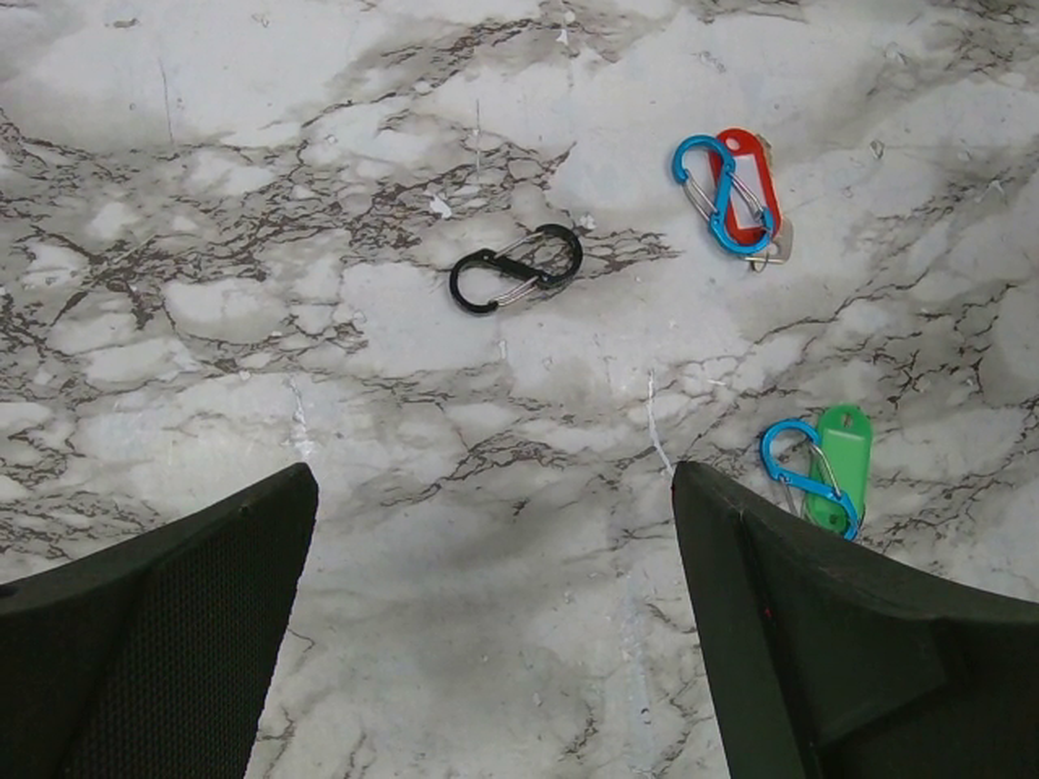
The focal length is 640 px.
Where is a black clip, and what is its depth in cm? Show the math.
Pixel: (536, 279)
Edges: (451, 295), (579, 243)
Apparent size = sqrt((579 - 451)^2 + (295 - 243)^2) = 138 px
Real size ≈ 5.2 cm
Depth = focal length * real size / apparent size = 640 * 5.2 / 138 = 24.1 cm
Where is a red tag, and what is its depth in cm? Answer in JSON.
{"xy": [744, 145], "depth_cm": 25.2}
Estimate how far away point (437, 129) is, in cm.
23.6
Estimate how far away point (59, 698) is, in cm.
6.5
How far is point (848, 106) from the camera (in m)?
0.264
